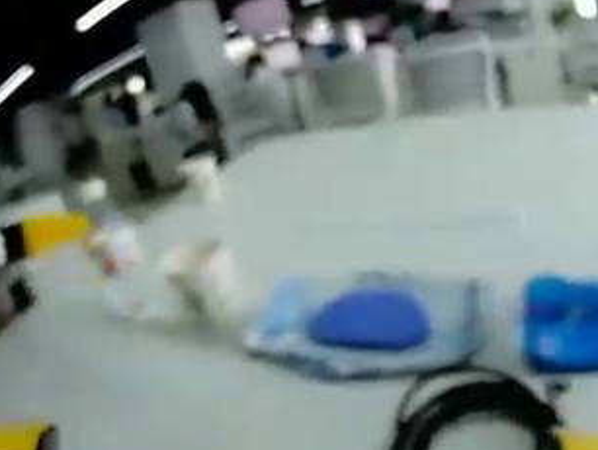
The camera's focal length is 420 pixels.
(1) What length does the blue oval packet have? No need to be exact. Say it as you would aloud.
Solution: one hundred four millimetres
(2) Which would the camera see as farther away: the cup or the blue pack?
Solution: the cup
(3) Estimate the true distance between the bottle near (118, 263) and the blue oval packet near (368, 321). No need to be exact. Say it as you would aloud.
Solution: two hundred ninety-five millimetres
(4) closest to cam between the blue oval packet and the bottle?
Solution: the blue oval packet
